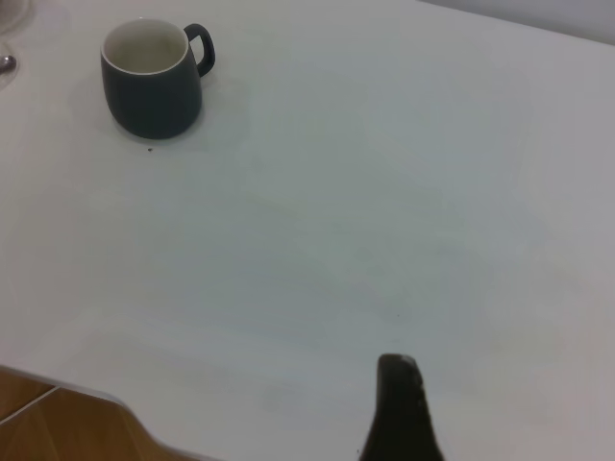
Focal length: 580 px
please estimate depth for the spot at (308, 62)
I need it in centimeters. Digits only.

66.9

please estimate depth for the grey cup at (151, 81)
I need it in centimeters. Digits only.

53.6

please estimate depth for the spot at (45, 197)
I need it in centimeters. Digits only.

55.6

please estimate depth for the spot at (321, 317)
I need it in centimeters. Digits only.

50.6

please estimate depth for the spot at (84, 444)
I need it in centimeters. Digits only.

121.2

